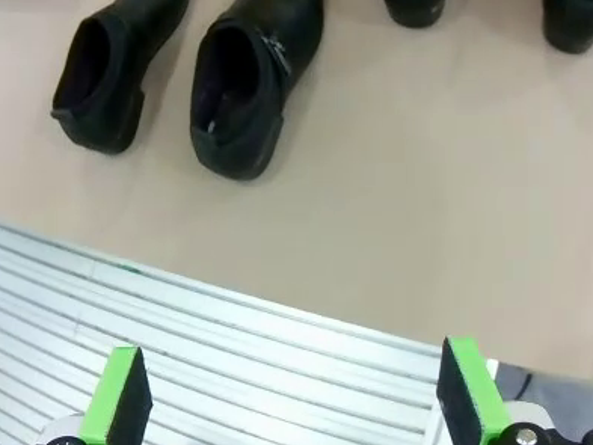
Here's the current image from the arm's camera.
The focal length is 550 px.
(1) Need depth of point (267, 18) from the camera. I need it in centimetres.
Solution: 48.6 cm
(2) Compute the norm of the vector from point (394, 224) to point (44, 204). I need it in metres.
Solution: 0.394 m
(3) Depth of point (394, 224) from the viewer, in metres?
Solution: 0.499 m
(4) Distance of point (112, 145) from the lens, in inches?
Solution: 21.6 in
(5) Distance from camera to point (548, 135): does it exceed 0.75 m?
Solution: No
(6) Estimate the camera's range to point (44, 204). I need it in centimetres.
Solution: 59.1 cm
